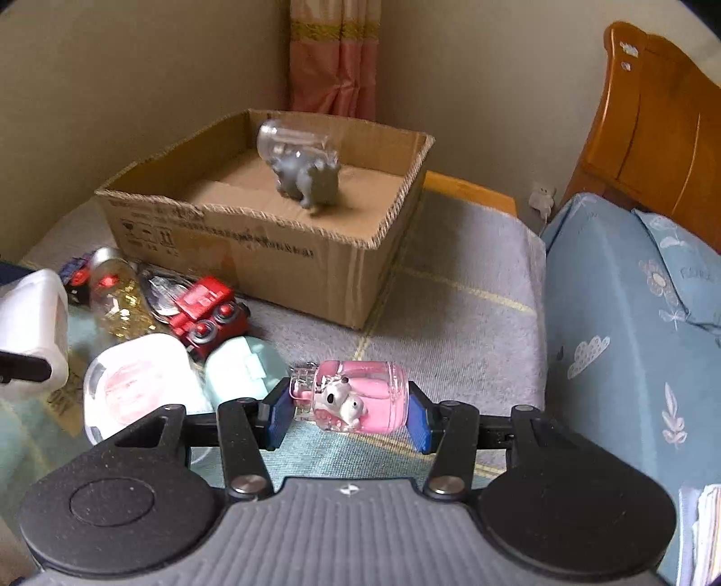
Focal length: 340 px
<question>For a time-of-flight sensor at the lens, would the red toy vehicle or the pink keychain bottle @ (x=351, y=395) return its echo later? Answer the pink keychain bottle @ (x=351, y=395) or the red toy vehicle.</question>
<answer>the red toy vehicle</answer>
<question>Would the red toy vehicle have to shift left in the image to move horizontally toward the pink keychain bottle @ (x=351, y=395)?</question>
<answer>no</answer>
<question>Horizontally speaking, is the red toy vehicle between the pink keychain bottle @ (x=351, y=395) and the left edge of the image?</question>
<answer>yes</answer>
